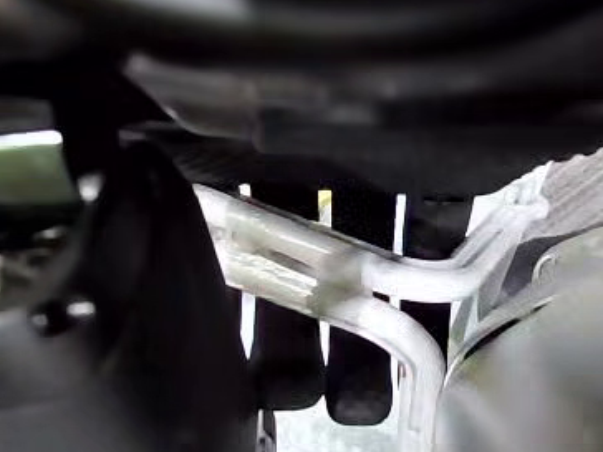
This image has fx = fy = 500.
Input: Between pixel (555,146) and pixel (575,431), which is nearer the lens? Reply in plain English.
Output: Looking at pixel (575,431) and pixel (555,146), the camera sits closer to pixel (555,146).
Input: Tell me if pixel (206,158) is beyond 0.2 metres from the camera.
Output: no
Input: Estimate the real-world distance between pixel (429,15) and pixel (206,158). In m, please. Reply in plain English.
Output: The real-world distance between pixel (429,15) and pixel (206,158) is approximately 0.037 metres.
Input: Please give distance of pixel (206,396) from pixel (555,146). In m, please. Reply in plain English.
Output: A string stretched from pixel (206,396) to pixel (555,146) would measure 0.054 metres.
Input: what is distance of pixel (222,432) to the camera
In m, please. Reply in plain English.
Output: The depth of pixel (222,432) is 0.066 metres.
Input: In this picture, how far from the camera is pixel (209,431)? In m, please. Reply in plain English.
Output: The estimated depth of pixel (209,431) from the camera is 0.063 metres.
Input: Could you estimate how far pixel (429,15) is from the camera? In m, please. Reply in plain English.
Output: Measured from the camera, pixel (429,15) is 0.046 metres away.
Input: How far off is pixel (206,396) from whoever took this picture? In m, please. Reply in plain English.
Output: From where the picture was taken, pixel (206,396) is about 0.063 metres away.
